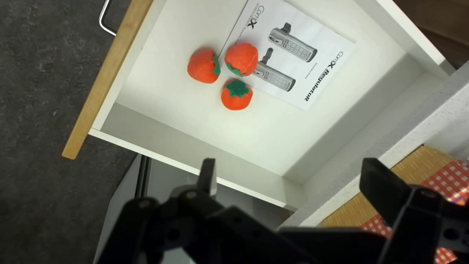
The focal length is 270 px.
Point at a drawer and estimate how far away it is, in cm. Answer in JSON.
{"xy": [264, 135], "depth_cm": 56.8}
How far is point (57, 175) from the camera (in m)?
1.445
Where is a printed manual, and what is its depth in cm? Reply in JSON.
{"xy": [322, 48], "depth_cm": 46.7}
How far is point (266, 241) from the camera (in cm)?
8.1
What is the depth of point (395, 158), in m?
0.436
